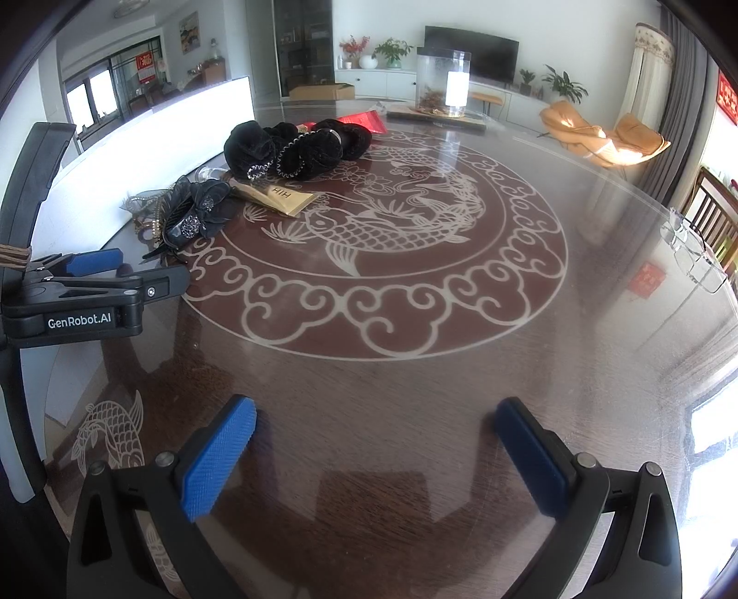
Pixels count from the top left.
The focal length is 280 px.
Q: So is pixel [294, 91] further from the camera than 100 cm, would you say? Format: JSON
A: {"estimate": true}
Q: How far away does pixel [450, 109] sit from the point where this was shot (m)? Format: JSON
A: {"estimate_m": 0.347}
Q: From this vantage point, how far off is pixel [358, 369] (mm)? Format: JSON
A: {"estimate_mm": 130}
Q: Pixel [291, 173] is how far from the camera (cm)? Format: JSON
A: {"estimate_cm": 22.9}
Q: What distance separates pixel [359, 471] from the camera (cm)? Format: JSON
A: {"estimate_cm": 10.3}
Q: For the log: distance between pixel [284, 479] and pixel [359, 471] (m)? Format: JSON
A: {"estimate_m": 0.031}
